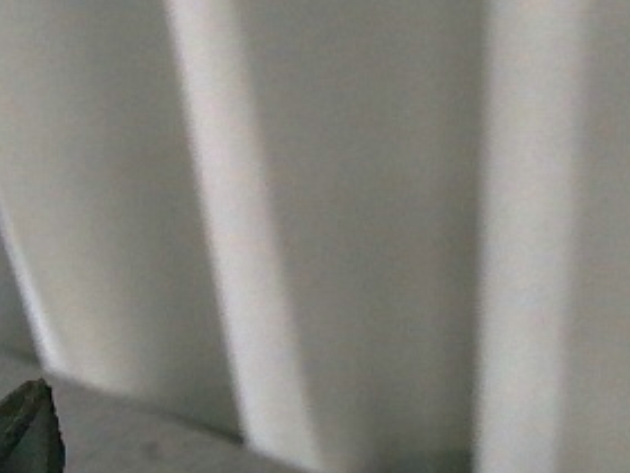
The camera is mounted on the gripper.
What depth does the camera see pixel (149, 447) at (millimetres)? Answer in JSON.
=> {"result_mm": 540}
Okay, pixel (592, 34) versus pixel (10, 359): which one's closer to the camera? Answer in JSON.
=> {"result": "pixel (592, 34)"}
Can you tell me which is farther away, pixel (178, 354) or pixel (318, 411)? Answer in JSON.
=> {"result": "pixel (178, 354)"}
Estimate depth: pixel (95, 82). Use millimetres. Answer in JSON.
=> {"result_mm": 442}
